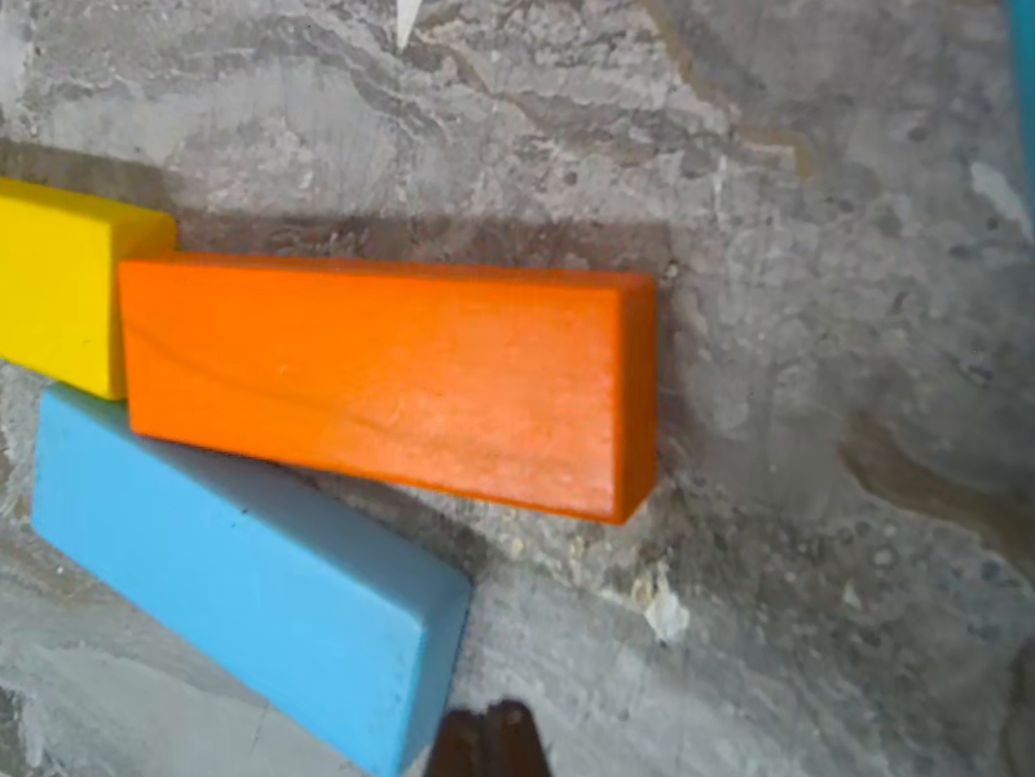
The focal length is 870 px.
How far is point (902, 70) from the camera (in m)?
0.101
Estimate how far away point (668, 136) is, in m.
0.115
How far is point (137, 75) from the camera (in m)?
0.160
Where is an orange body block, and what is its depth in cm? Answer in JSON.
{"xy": [441, 378], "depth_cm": 11.9}
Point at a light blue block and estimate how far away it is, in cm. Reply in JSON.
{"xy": [321, 605], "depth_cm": 13.3}
